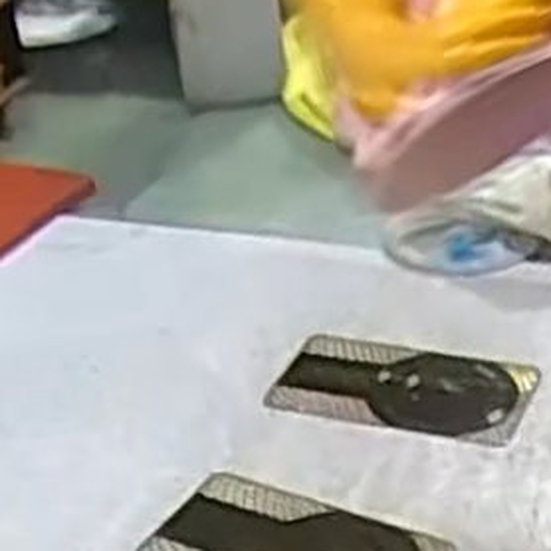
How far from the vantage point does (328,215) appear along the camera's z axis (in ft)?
2.005

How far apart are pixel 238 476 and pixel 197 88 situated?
0.369 m

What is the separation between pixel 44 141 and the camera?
718mm

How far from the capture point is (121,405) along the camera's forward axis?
49.2 cm

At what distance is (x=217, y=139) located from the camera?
0.693 metres

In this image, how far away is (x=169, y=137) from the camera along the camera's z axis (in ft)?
2.410

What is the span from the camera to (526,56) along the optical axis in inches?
9.49

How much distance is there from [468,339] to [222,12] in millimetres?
277

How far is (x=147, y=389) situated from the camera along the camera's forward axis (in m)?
0.503

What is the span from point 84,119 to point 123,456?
1.037 ft

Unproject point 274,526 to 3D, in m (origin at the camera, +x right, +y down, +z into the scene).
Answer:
(0.000, 0.077, 0.427)

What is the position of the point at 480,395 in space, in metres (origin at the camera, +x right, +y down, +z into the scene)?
(0.070, 0.041, 0.476)

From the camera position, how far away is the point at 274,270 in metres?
0.571

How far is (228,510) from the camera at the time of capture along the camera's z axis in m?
0.435

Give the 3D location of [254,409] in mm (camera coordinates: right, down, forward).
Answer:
(-7, 46, 483)

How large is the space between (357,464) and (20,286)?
0.190m
